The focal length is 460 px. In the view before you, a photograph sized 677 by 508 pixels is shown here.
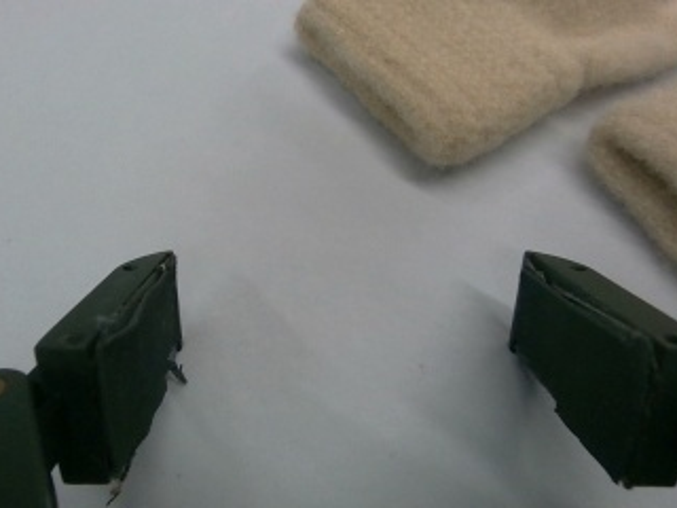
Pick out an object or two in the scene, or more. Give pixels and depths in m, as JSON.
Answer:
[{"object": "cream cuffs", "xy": [453, 85], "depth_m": 0.122}]

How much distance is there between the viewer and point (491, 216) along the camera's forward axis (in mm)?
125

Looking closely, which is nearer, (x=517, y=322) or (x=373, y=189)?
(x=517, y=322)

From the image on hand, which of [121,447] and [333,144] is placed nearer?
[121,447]

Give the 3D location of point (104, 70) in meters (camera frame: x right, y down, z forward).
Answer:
(-0.076, -0.060, 0.144)

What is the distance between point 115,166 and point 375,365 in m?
0.090

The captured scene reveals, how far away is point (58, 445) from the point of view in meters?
0.061

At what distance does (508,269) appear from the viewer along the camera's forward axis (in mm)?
118

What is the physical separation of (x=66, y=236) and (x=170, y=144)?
0.125 feet

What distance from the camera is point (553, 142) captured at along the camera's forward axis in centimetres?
14.0

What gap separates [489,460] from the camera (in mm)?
96

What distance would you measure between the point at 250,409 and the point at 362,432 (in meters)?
0.024

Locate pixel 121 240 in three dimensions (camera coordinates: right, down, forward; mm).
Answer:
(-56, -4, 115)

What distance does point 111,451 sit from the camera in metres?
0.062

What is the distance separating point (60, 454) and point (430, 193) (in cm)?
10.2

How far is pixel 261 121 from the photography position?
0.448 ft

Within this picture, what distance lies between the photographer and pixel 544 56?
12.8cm

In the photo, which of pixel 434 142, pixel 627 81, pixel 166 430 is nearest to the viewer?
pixel 166 430
